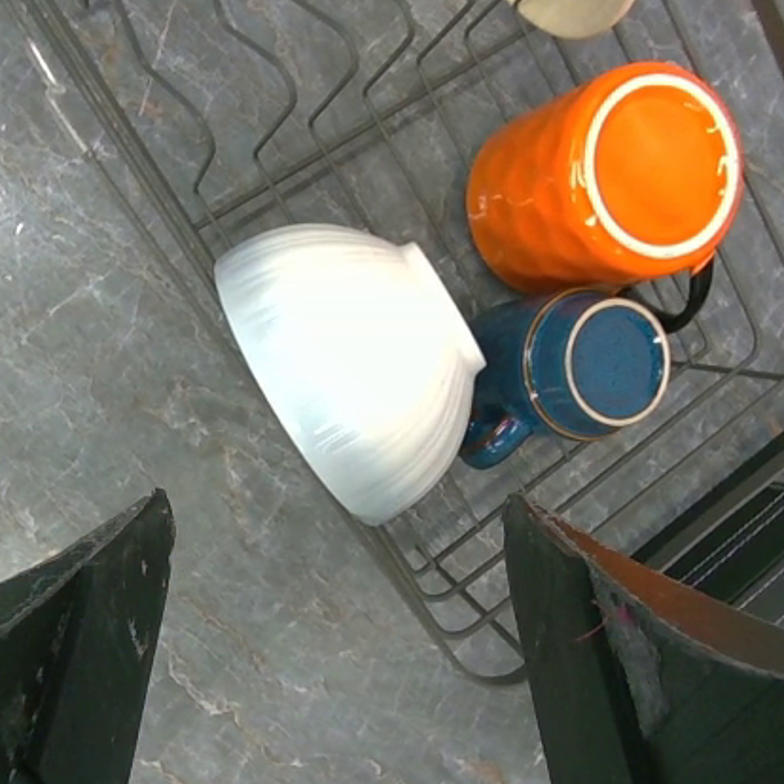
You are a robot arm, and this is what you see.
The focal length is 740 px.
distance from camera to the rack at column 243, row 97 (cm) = 34.1
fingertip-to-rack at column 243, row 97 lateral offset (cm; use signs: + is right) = -4.4
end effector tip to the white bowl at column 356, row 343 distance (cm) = 9.5
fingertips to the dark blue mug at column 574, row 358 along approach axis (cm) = 11.9
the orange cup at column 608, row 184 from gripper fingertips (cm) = 19.6
